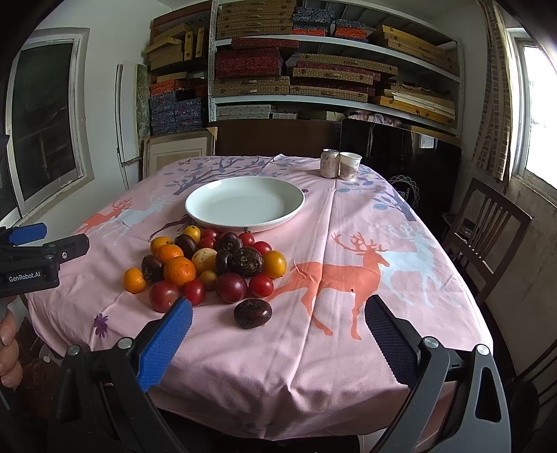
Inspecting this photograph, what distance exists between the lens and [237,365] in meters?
0.176

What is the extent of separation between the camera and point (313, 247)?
0.359 m

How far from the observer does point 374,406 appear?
14.5 cm

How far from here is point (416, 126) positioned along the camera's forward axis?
113.7cm

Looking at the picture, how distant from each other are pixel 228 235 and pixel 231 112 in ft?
4.555

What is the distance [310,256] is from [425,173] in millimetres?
1399

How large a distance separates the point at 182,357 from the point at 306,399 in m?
0.126

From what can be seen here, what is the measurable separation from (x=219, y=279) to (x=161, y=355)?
7.26 inches

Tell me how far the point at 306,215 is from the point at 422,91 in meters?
1.611

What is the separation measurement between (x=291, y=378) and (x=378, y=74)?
1742 mm

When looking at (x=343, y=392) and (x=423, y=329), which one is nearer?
(x=343, y=392)

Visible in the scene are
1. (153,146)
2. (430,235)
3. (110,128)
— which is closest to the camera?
(430,235)

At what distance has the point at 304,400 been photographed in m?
0.154

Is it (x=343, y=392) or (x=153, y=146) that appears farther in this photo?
(x=153, y=146)

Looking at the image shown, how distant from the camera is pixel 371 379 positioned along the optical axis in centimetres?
16.1

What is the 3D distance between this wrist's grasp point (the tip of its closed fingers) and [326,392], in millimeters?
115

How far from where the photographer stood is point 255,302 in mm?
231

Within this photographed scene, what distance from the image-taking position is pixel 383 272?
305 mm

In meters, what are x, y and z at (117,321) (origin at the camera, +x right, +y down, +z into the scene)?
(-0.206, 0.105, 0.197)

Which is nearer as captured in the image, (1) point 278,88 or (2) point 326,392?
(2) point 326,392

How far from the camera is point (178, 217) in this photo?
0.441 metres

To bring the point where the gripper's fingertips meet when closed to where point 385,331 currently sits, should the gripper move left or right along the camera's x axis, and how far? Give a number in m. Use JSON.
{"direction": "right", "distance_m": 0.047}

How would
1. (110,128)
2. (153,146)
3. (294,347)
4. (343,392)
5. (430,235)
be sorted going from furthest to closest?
(153,146), (110,128), (430,235), (294,347), (343,392)

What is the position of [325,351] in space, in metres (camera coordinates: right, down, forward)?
(0.047, 0.117, 0.195)

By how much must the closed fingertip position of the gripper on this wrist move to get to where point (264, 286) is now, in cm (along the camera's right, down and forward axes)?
(-2.0, 2.4, 13.3)

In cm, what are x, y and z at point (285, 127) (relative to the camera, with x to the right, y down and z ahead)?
(3.4, -74.3, 132.0)

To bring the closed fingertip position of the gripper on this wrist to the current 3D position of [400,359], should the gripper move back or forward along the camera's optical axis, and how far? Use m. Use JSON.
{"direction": "back", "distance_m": 0.063}
